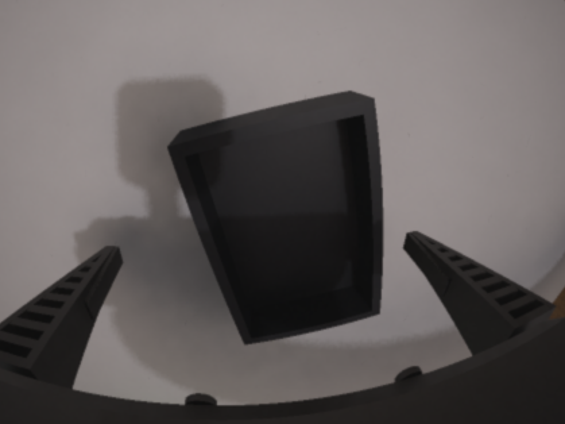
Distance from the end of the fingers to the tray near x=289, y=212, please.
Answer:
approx. 5.0 centimeters
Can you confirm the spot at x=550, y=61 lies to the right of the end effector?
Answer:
yes
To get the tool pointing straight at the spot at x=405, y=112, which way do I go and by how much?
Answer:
7.4 centimeters right, 4.5 centimeters up
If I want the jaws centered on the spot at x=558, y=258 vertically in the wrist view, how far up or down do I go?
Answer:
8.0 centimeters down
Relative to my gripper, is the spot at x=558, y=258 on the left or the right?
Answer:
right
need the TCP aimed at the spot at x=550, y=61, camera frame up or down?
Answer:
up
